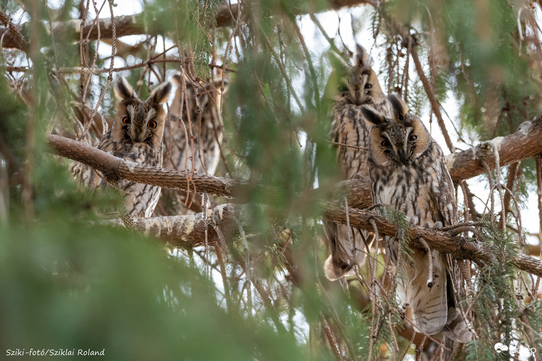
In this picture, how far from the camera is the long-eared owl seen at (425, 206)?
roughly 100.5 centimeters
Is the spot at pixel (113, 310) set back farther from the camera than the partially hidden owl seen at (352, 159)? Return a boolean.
false
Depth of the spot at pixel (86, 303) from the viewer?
roughly 52.4 centimeters
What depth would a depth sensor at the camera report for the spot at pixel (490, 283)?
roughly 72.8 centimeters
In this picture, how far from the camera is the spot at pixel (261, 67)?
roughly 69.9 centimeters
